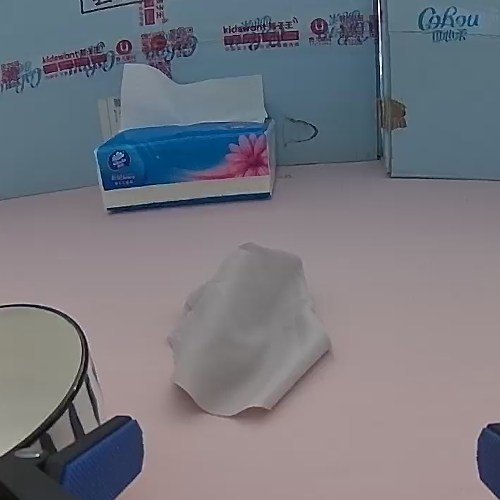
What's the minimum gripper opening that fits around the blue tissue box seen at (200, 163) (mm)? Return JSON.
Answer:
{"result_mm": 65}
